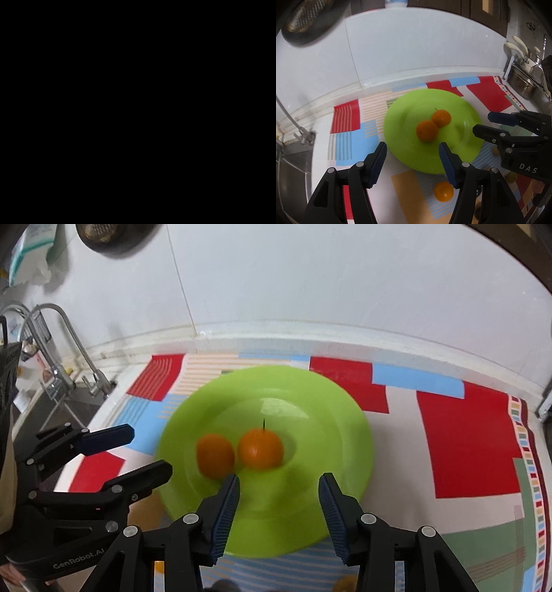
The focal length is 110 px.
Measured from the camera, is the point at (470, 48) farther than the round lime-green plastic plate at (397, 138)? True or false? true
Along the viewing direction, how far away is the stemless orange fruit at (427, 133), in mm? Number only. 185
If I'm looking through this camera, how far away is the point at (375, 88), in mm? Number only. 275
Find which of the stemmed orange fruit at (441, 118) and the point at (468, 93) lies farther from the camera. point at (468, 93)
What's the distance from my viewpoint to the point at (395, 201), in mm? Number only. 131
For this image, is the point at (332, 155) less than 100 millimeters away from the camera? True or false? false
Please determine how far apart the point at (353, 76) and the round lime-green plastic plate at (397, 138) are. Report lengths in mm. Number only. 203
